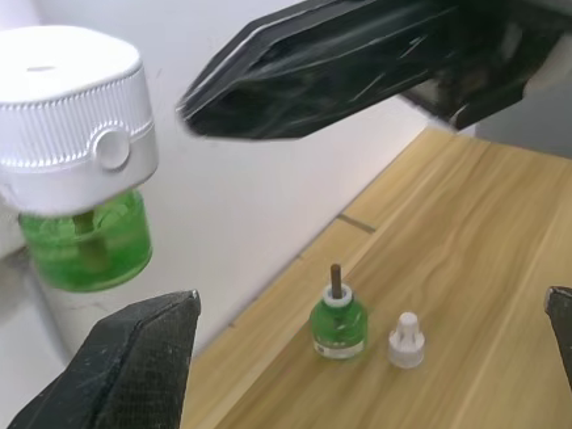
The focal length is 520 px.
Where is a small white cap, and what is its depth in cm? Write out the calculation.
Position in the image: (406, 341)
Edges: (406, 311), (406, 367)
Size in pixels = 367 − 311 = 56 px
Physical size ≈ 4.3 cm
Distance from the camera = focal length × physical size ÷ size in pixels = 520 × 4.3 ÷ 56 = 39.9 cm
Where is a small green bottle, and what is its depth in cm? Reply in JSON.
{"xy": [337, 326], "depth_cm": 38.7}
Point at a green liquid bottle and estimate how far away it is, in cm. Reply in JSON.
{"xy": [87, 240], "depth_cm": 18.6}
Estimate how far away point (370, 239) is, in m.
0.51
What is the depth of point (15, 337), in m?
0.26
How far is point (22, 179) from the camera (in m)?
0.16
